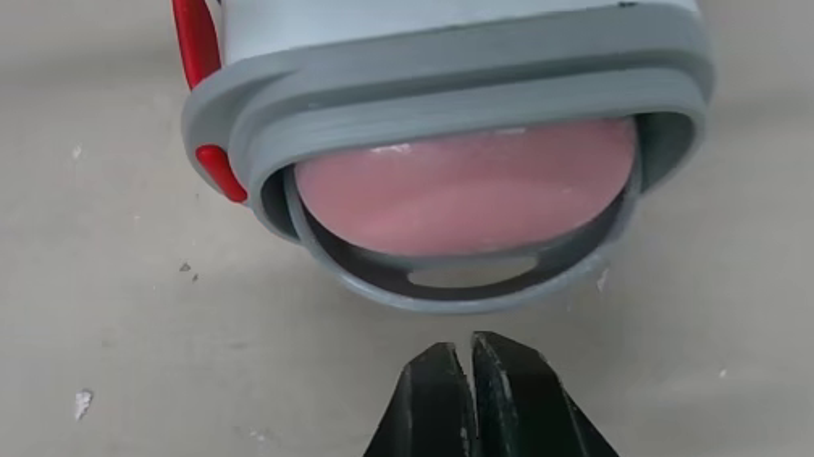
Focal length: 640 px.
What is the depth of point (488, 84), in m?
0.083
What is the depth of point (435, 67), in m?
0.081
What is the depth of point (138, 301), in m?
0.137
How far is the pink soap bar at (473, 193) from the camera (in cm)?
9.2
